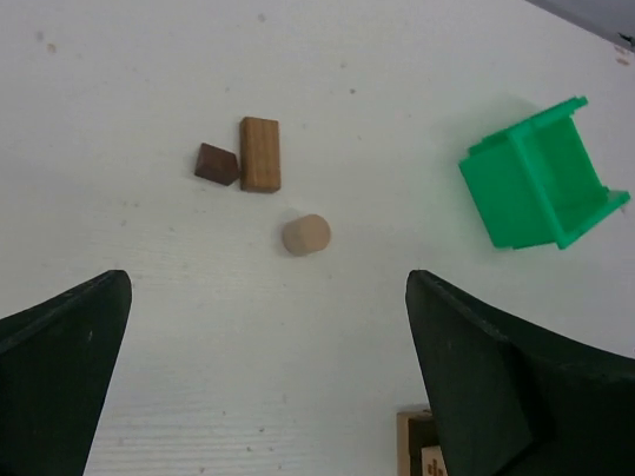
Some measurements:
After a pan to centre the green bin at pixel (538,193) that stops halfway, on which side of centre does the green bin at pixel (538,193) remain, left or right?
Right
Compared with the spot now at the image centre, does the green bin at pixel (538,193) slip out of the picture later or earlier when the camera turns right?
Later
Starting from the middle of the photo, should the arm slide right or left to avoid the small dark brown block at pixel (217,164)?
Right
